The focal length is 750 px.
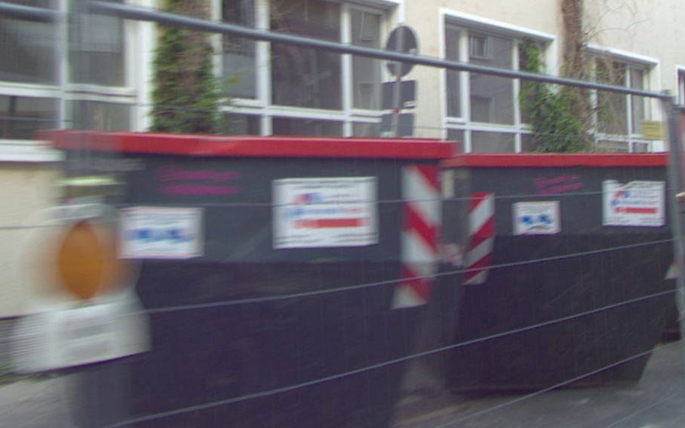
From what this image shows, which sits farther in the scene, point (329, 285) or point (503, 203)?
point (329, 285)

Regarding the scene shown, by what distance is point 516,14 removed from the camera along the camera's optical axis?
11.4 metres

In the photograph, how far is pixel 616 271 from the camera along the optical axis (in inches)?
215

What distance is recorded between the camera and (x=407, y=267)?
23.3 ft

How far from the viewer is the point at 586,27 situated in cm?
1267

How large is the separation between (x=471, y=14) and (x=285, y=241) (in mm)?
8070

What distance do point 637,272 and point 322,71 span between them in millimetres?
6761

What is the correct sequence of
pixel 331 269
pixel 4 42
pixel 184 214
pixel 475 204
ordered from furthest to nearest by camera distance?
1. pixel 4 42
2. pixel 331 269
3. pixel 475 204
4. pixel 184 214

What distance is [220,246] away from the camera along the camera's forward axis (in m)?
3.29

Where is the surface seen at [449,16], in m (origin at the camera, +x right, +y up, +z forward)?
(1.52, 2.70, 10.54)

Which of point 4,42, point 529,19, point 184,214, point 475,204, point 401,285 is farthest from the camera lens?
point 529,19

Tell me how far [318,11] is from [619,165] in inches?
277

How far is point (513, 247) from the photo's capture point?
5.23m

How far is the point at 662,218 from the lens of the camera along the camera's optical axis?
5197mm

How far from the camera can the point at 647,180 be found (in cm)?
526

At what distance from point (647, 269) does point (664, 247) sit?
9.3 inches

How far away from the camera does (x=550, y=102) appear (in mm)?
11957

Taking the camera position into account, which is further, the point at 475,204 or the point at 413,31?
the point at 413,31

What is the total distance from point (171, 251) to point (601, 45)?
1117 centimetres

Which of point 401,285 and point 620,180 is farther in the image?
point 401,285

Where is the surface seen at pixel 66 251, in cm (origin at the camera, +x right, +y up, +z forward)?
(-115, -15, 310)

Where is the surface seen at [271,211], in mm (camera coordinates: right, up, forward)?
(-320, 10, 3324)

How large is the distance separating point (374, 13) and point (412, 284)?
4.42 meters
